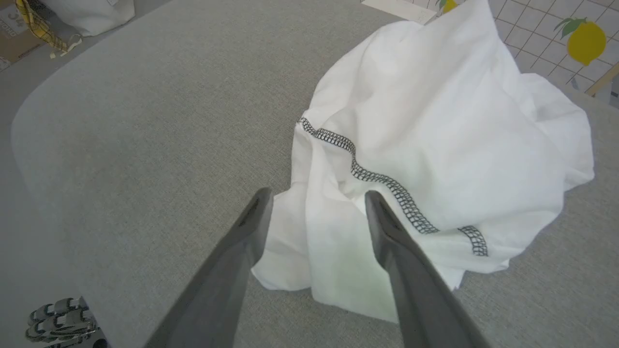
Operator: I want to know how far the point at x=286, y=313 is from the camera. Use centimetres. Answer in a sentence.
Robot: The camera is separated from the point at x=286, y=313 by 14 centimetres.
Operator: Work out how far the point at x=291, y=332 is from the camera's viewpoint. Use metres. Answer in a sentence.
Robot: Looking through the camera, the point at x=291, y=332 is about 0.13 metres away.
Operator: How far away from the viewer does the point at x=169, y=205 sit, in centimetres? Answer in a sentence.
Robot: The point at x=169, y=205 is at a depth of 18 centimetres.
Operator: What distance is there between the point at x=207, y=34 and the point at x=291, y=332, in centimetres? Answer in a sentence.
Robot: The distance of the point at x=207, y=34 from the point at x=291, y=332 is about 30 centimetres.
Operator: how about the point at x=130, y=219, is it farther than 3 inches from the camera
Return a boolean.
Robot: true
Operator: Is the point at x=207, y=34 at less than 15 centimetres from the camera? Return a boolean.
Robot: false
